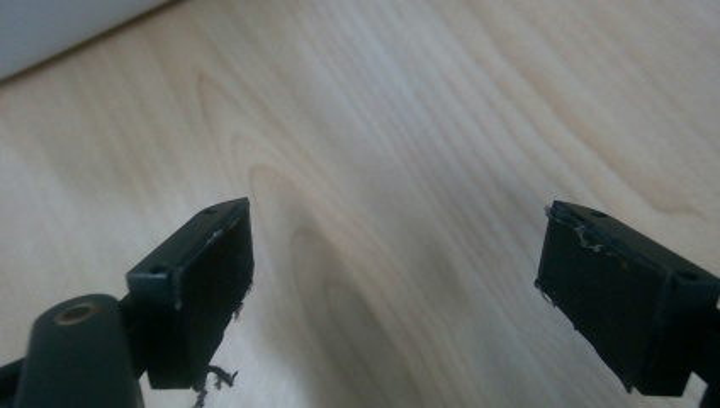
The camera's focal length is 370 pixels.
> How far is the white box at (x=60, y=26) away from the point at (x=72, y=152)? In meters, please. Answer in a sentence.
Measured point to point, the white box at (x=60, y=26) and the point at (x=72, y=152) are 0.046 meters apart.
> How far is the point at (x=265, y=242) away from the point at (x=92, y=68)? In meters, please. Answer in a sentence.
Measured point to point, the point at (x=265, y=242) and the point at (x=92, y=68) are 0.103 meters apart.
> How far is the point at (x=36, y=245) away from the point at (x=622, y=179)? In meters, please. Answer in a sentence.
Measured point to point, the point at (x=36, y=245) and the point at (x=622, y=179) are 0.217 meters apart.
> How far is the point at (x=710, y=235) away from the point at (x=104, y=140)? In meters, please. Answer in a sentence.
Measured point to point, the point at (x=710, y=235) and the point at (x=104, y=140) are 0.231 meters apart.
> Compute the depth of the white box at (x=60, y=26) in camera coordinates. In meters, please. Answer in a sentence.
The z-distance from the camera to the white box at (x=60, y=26) is 0.136 meters.
